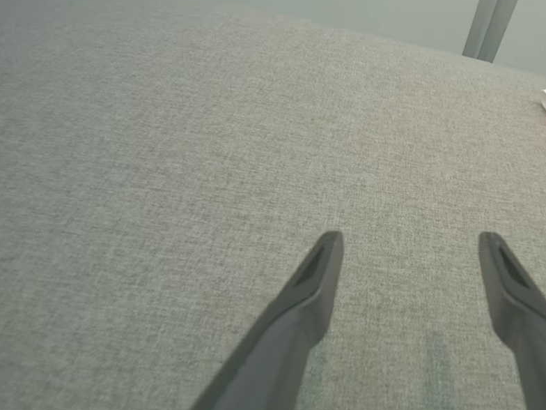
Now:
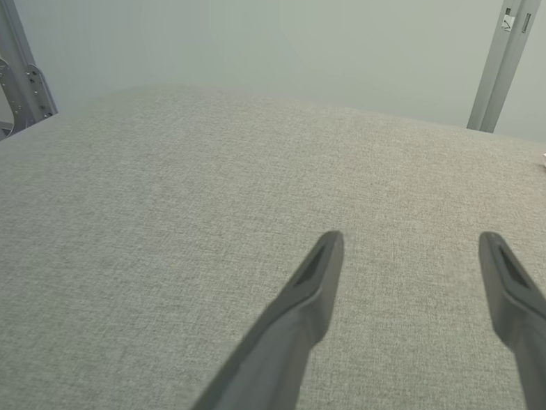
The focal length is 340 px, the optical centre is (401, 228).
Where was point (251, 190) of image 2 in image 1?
[132, 125]
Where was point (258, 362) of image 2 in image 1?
on the gripper
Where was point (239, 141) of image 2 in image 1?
[135, 57]
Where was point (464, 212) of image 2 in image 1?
[439, 162]
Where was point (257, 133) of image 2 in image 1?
[164, 47]
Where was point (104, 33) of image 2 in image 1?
out of view
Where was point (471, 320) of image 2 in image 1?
[429, 327]
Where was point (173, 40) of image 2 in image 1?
out of view
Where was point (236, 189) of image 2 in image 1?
[110, 123]
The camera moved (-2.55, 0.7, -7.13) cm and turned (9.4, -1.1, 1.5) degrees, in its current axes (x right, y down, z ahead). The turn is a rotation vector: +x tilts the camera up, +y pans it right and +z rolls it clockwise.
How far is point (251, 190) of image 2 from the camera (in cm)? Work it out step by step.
In image 1: (132, 125)
Lens distortion: too large to triangulate
Depth ≈ 24.9 cm
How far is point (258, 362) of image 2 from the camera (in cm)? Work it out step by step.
In image 1: it moves with the camera, so can't triangulate
Depth ≈ 6.7 cm
